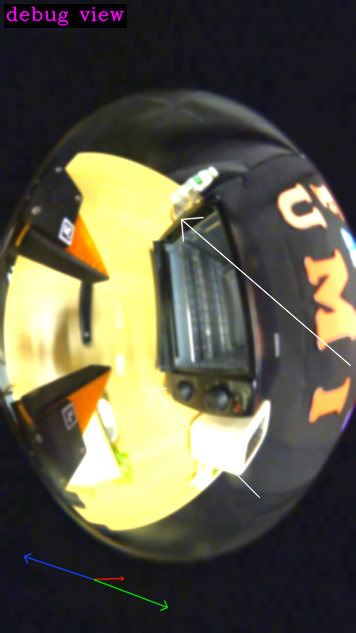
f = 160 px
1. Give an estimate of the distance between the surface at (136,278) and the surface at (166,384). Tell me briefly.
About 212mm apart.
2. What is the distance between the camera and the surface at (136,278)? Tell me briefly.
289mm.
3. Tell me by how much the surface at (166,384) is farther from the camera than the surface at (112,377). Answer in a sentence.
The surface at (166,384) is 69mm farther back.
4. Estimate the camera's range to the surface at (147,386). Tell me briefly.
Close to 268mm.
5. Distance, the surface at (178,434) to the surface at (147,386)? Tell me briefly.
approx 149mm
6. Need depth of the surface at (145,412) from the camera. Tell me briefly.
Depth: 254mm.
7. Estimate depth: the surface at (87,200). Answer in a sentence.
The surface at (87,200) sits about 228mm away.
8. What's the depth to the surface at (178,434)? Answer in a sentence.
The surface at (178,434) sits about 290mm away.
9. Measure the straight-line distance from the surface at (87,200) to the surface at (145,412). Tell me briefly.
Looks like 453mm.
